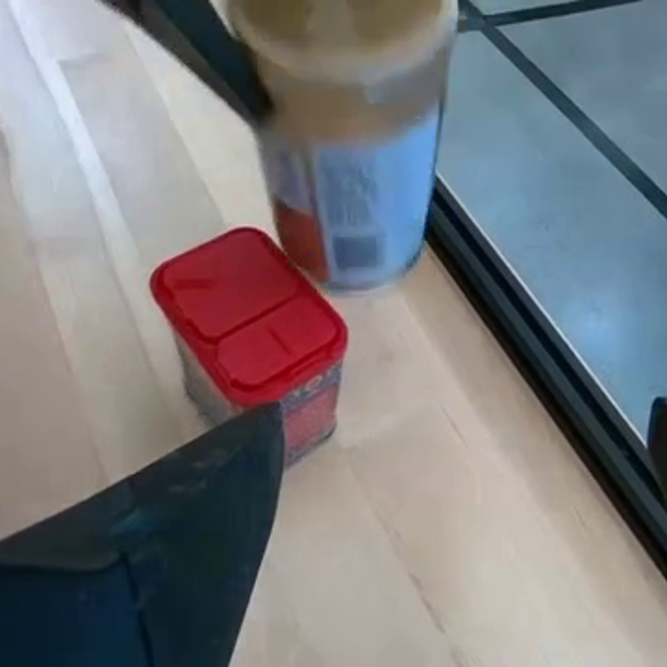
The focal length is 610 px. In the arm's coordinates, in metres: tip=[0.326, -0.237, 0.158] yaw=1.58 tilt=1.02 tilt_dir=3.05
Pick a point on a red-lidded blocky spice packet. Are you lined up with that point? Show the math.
Red-lidded blocky spice packet: pixel (249, 356)
Going straight down, the gripper lands at: (362, 626)
Gap right in the picture ≈ -0.049 m
Gap up in the picture ≈ 0.061 m
Picture right, in the arm's axes = (cos(yaw), sin(yaw)) = (cos(1.58), sin(1.58)) = (-0.009, 1.000)
Picture up, in the arm's axes = (-sin(yaw), cos(yaw)) = (-1.000, -0.009)
Move = gap right × picture right + gap up × picture up = -0.049 × (-0.009, 1.000) + 0.061 × (-1.000, -0.009) = (-0.061, -0.050) m
Goal = tip + move = (0.326, -0.237) + (-0.061, -0.050) = (0.265, -0.287) m
Length of the move = √((-0.061)² + (-0.050)²) = 0.079 m
Lined up (within 0.02 m)? 0.079 ≥ 0.02, so no
